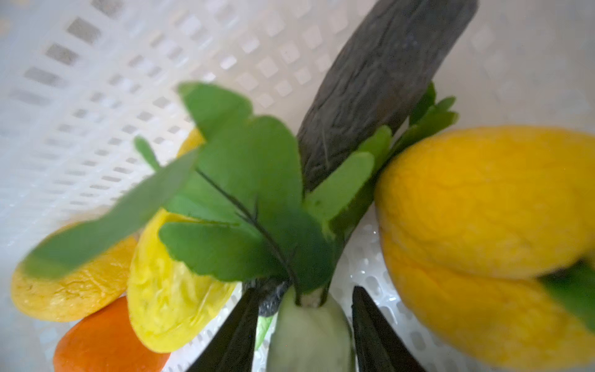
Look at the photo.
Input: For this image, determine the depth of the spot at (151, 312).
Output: Looks like 0.089 m.
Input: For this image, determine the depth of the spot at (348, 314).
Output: Looks like 0.113 m.
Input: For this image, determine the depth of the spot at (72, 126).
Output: Looks like 0.082 m.
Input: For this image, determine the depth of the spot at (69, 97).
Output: Looks like 0.075 m.
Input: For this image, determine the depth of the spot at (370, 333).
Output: Looks like 0.069 m.
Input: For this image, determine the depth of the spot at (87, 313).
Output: Looks like 0.120 m.
